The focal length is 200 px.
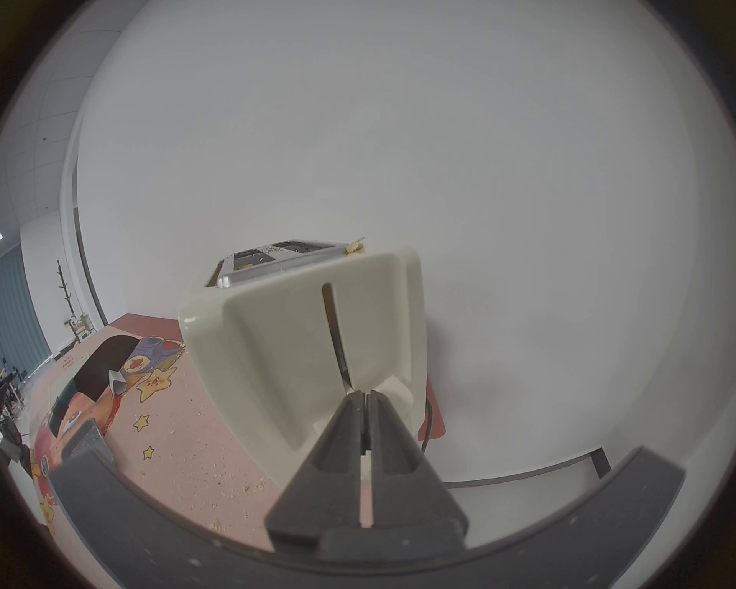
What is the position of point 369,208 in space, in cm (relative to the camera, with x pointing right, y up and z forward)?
(0.3, 10.8, 24.2)

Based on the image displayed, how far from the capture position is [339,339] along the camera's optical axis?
8.5cm

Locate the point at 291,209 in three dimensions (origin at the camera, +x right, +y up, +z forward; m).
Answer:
(-0.109, 0.120, 0.261)

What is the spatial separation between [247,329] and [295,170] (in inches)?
10.20

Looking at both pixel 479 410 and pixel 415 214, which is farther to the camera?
pixel 479 410

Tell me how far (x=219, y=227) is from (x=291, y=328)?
1.146ft

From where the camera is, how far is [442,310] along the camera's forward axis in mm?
284

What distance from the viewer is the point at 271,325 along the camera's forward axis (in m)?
0.067

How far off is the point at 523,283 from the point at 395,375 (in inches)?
9.91

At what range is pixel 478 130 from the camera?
0.580 feet

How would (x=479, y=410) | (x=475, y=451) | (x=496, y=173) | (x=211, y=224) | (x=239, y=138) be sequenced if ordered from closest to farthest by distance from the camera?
(x=496, y=173)
(x=239, y=138)
(x=211, y=224)
(x=479, y=410)
(x=475, y=451)

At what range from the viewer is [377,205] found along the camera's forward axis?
9.38 inches

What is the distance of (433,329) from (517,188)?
0.230 m

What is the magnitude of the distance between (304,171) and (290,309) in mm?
245

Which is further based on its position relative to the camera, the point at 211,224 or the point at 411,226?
the point at 211,224

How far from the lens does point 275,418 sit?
0.070 metres

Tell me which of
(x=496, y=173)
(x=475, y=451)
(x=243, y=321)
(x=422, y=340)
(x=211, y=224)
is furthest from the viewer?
(x=475, y=451)

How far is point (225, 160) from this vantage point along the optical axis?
24.6 cm

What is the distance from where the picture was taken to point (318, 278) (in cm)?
7.4

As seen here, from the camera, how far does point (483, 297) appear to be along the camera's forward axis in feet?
0.860

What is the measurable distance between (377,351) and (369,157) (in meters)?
0.231

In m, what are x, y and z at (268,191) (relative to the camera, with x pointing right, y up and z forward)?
(-0.145, 0.151, 0.255)

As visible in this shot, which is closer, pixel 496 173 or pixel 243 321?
pixel 243 321
